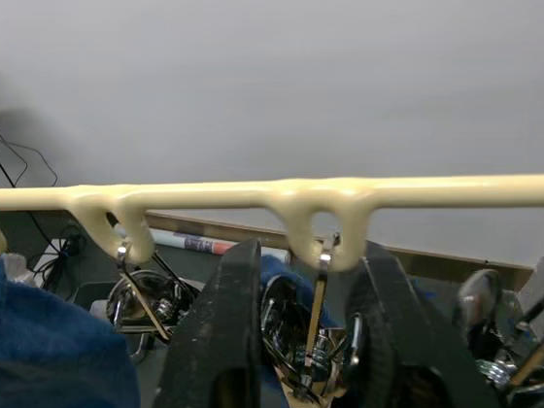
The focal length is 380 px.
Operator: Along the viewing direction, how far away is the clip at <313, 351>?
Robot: About 101 mm.
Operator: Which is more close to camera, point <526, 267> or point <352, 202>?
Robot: Should be point <352, 202>.
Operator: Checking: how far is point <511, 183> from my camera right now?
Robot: Depth: 72 mm.
